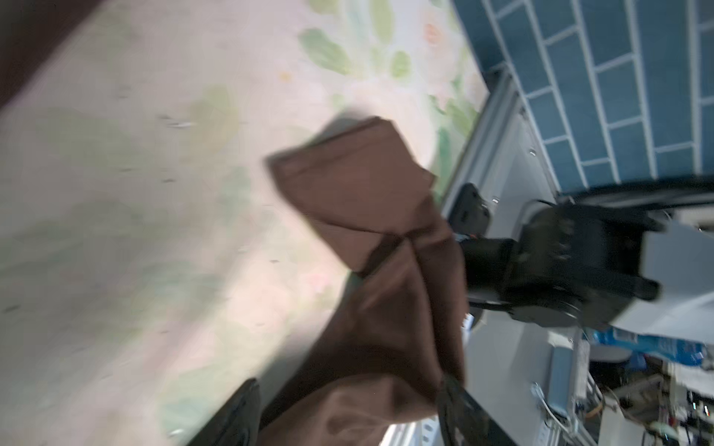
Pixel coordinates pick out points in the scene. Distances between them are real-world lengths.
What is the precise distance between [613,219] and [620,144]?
0.379 meters

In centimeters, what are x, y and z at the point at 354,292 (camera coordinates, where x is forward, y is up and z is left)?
(22.1, -4.2, -0.6)

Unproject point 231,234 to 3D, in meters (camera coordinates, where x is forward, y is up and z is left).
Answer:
(0.166, 0.004, 0.078)

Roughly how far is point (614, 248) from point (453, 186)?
0.168 meters

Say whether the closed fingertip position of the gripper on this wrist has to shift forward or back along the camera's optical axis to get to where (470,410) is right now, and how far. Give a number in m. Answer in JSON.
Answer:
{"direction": "back", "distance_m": 0.021}

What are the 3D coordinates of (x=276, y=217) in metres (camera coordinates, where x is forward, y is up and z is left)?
(0.184, 0.016, 0.053)

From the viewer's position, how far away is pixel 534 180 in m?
0.468

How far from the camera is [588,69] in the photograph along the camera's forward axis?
35.0 centimetres

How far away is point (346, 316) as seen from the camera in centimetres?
21.7

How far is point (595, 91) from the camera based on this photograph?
369mm

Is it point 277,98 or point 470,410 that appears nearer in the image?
point 470,410

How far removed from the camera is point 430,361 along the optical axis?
0.205 meters

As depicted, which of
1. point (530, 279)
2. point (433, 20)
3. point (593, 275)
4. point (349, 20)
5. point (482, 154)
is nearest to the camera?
point (593, 275)

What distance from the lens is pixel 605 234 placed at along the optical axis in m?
0.175

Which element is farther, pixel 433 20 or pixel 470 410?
pixel 433 20

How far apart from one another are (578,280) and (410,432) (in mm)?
214

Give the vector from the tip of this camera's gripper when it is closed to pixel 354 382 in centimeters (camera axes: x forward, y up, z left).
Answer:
(9.4, -4.8, -0.5)

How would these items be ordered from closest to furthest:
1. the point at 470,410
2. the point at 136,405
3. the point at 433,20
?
the point at 470,410, the point at 136,405, the point at 433,20

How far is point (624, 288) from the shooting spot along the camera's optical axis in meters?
0.156

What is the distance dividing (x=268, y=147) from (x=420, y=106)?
18.7 cm

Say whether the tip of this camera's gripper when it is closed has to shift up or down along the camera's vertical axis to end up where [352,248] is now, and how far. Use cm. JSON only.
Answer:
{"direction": "up", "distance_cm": 4.5}

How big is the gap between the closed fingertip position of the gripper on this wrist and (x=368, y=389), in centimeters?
11.2

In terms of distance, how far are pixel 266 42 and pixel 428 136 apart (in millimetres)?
187

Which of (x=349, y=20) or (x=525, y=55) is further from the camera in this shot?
(x=525, y=55)

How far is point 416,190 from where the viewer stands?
248 mm

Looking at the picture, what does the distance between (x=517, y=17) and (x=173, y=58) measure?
1.393 ft

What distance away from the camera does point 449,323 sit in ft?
0.725
